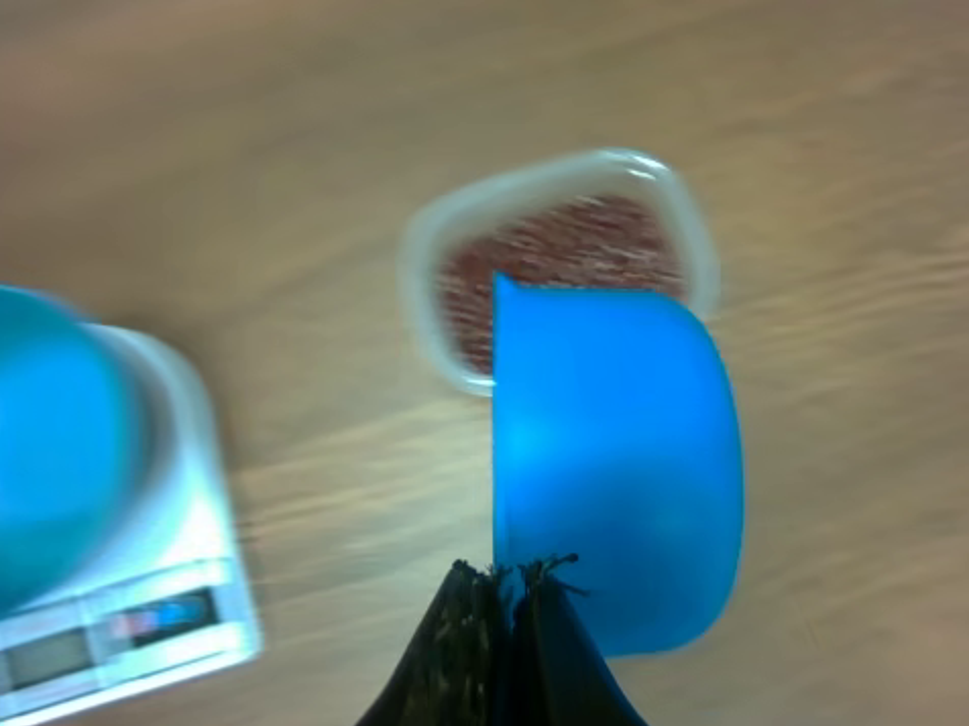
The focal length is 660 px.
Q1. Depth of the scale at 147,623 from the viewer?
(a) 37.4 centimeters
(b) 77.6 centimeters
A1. (a)

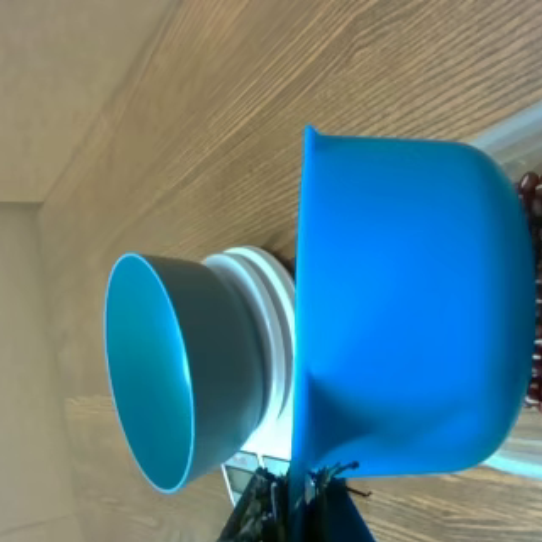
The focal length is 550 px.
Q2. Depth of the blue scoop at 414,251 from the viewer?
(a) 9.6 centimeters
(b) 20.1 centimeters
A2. (a)

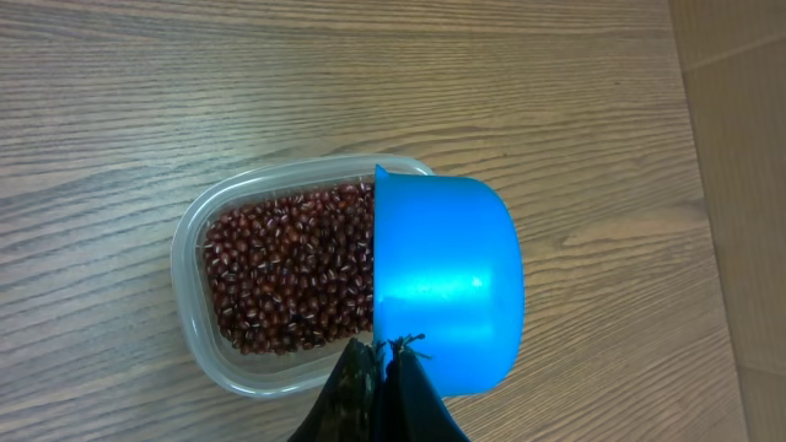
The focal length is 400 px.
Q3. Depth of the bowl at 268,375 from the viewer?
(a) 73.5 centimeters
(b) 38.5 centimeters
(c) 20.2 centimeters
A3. (c)

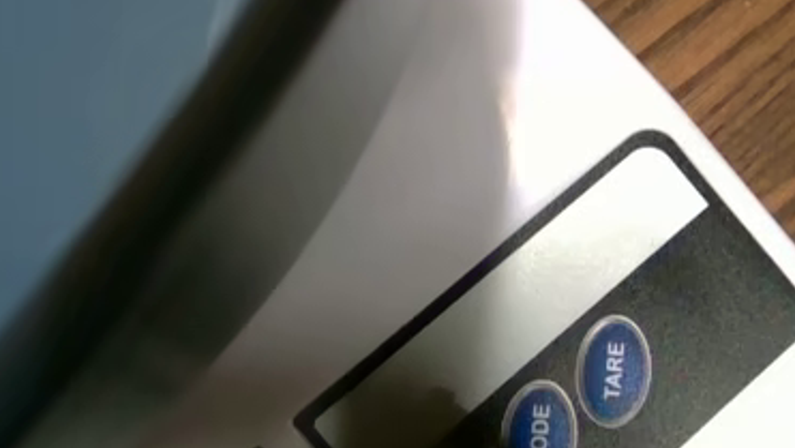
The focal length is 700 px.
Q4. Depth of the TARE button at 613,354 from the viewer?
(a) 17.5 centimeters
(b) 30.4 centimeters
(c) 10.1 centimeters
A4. (c)

